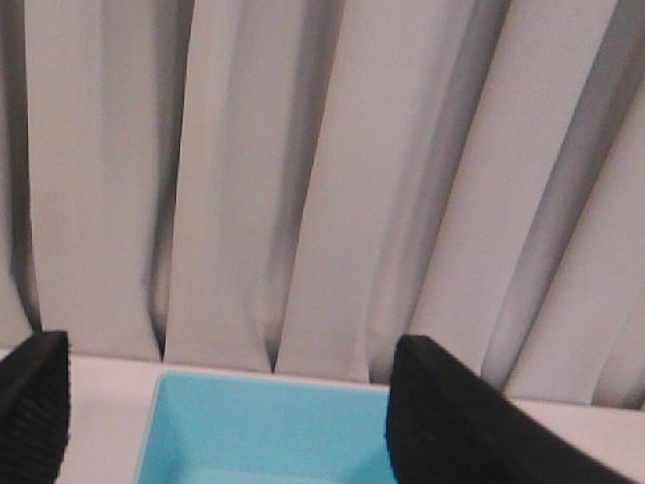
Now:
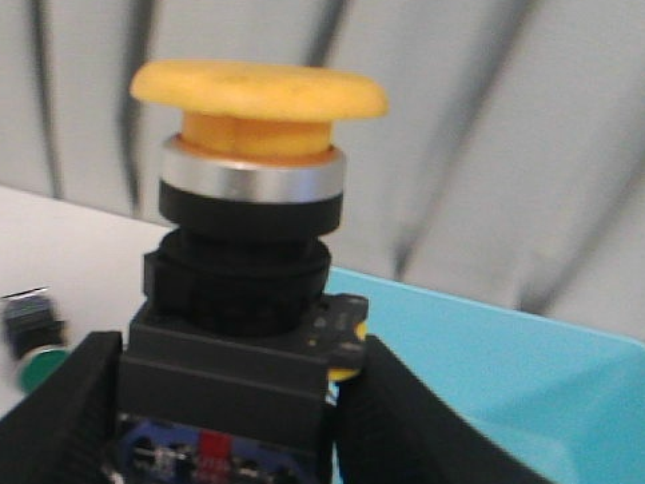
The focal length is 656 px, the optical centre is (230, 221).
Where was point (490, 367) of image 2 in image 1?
[338, 435]
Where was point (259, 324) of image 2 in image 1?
moved
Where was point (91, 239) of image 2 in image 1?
hidden
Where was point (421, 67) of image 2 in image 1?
[249, 205]
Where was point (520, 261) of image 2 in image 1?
[360, 341]
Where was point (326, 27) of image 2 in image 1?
[173, 182]
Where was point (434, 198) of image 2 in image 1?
[285, 300]
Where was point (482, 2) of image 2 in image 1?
[283, 155]
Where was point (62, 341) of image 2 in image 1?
out of view
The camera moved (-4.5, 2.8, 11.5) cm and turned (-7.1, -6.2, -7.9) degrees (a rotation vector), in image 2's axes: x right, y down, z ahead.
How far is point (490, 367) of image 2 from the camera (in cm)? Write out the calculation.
In image 1: (338, 435)
Lens distortion: small
With the camera's turn undone = (338, 435) rotated by (7.1, 6.2, 7.9) degrees = (383, 369)
Disparity in x = 383 - 490 = -107 px
Pixels from centre = 383 - 230 = 153 px
Depth = (focal length * move right - pixels from centre * move ahead) / disparity = (656 * (-4.5) - 153 * 11.5) / (-107) = (-2952 - 1759.5) / (-107) = -4711.5 / (-107) = 44.0 cm
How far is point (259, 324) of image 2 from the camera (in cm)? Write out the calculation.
In image 1: it moved, so can't triangulate
Depth ≈ 10.4 cm
